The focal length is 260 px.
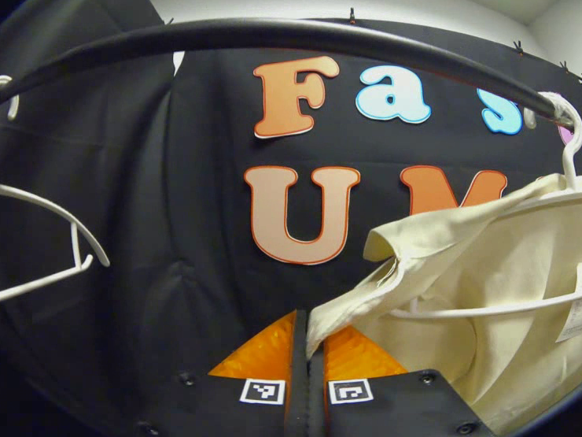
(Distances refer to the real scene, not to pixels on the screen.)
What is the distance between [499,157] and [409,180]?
0.347 m

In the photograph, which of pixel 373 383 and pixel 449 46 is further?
pixel 449 46

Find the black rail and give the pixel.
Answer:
(278,36)

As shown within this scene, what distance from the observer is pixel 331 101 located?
0.658m

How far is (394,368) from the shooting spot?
0.082 metres

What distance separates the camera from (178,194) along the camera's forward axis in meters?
0.695

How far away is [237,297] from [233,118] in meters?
0.649

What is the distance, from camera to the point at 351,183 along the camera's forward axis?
65.0 cm

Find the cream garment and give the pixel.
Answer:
(513, 303)

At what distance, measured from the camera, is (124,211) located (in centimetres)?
54.8

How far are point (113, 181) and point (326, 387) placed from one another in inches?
25.81

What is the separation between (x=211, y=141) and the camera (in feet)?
2.426

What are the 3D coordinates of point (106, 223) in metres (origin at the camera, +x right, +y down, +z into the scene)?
(-0.446, 0.025, 0.488)

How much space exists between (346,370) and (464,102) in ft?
2.781

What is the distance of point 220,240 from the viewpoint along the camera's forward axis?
2.482 feet

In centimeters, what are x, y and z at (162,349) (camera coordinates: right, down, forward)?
(-38.7, 45.0, 58.3)

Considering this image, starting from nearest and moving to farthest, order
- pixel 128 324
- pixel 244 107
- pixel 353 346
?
pixel 353 346 → pixel 128 324 → pixel 244 107

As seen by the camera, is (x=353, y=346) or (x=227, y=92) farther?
(x=227, y=92)

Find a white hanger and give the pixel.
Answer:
(572,240)

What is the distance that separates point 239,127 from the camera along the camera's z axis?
716mm
